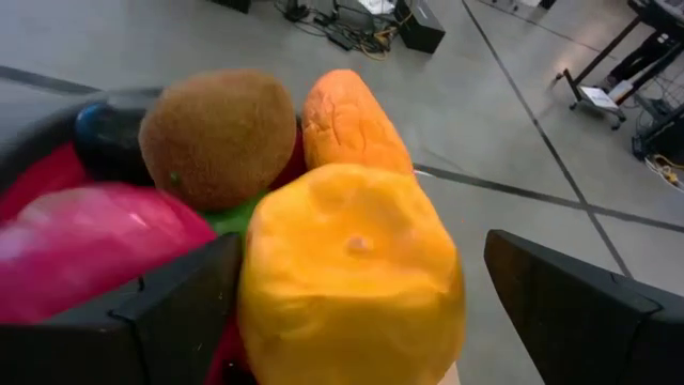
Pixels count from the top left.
The horizontal offset in the image from the tool tip to the yellow-orange fruit is 0.3 in left.
